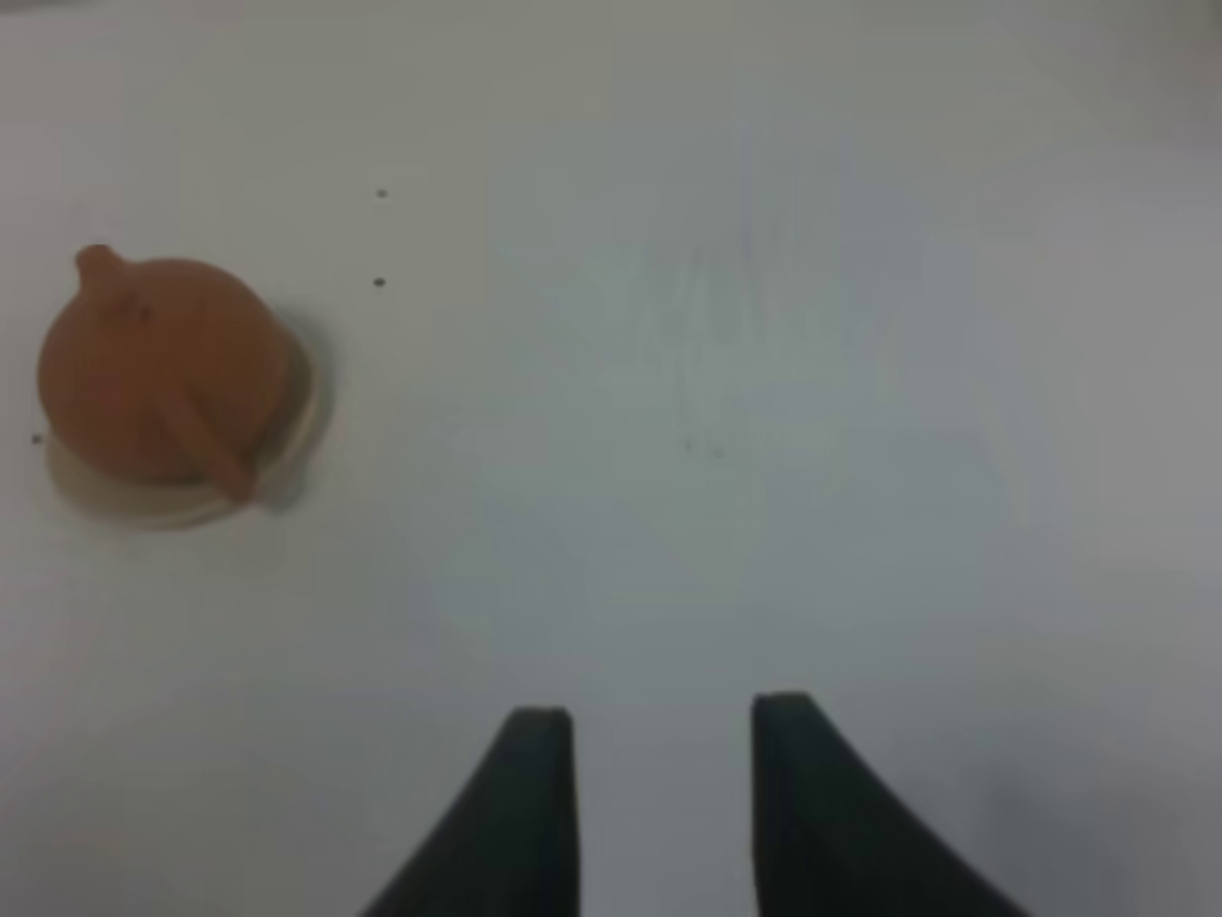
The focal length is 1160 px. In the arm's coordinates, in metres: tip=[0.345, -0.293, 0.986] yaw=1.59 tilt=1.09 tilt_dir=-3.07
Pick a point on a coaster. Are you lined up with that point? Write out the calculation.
Coaster: pixel (121, 497)
Where the gripper would land, going straight down: below the picture
Gap right in the picture ≈ -0.206 m
Gap up in the picture ≈ 0.230 m
Picture right, in the arm's axes = (cos(yaw), sin(yaw)) = (cos(1.59), sin(1.59)) = (-0.019, 1.000)
Picture up, in the arm's axes = (-sin(yaw), cos(yaw)) = (-1.000, -0.019)
Move = gap right × picture right + gap up × picture up = -0.206 × (-0.019, 1.000) + 0.230 × (-1.000, -0.019) = (-0.226, -0.210) m
Target = tip + move = (0.345, -0.293) + (-0.226, -0.210) = (0.119, -0.503) m
Distance to move = √((-0.226)² + (-0.210)²) = 0.309 m
Lined up (within 0.02 m)? 0.309 ≥ 0.02, so no
